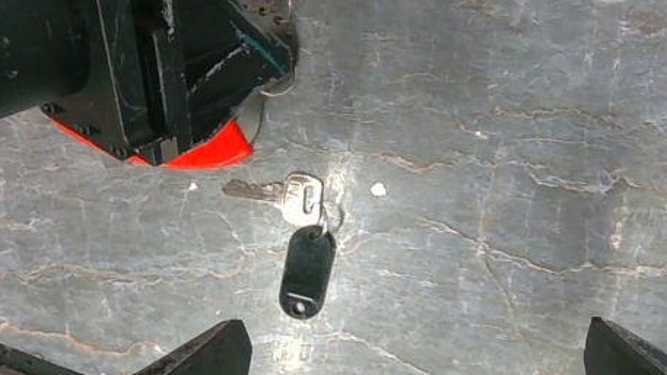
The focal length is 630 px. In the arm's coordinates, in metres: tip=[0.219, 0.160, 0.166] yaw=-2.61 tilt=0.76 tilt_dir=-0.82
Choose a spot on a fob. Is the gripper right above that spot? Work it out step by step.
Fob: pixel (311, 244)
Where the gripper would land: (485, 250)
Error right in the image ≈ -0.086 m
Error up in the image ≈ 0.002 m
Image right, in the arm's axes = (cos(yaw), sin(yaw)) = (cos(-2.61), sin(-2.61)) = (-0.862, -0.507)
Image up, in the arm's axes = (-sin(yaw), cos(yaw)) = (0.507, -0.862)
Move = error right · image right + error up · image up = -0.086 · (-0.862, -0.507) + 0.002 · (0.507, -0.862) = (0.075, 0.042) m
New position = tip + move = (0.219, 0.160) + (0.075, 0.042) = (0.294, 0.202) m
Length of the move = √(0.075² + 0.042²) = 0.086 m
Lined up (within 0.02 m)? 0.086 ≥ 0.02, so no
